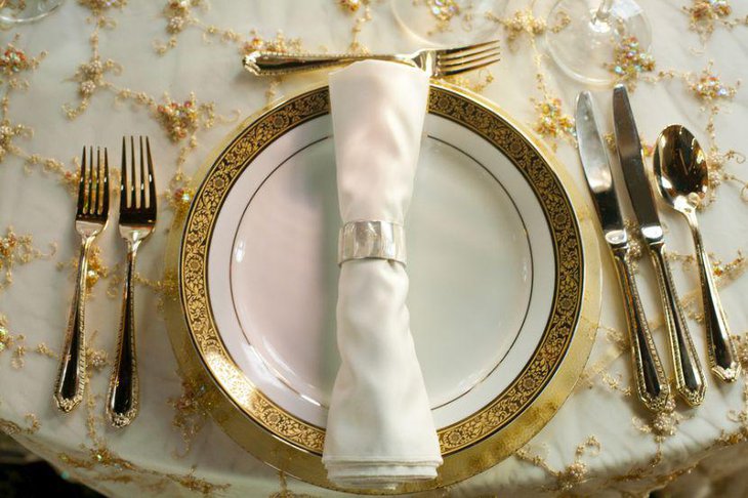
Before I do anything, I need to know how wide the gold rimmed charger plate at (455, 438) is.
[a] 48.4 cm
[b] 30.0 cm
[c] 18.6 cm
b
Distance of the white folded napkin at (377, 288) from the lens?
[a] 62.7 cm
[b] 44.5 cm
a
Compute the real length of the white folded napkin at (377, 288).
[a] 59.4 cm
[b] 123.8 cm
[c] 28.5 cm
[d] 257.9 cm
c
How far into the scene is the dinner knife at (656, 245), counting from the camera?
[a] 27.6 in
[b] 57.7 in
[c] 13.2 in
a
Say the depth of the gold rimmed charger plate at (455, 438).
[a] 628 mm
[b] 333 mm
a
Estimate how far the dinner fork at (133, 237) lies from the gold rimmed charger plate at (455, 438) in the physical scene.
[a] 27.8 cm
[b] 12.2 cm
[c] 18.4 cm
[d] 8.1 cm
a
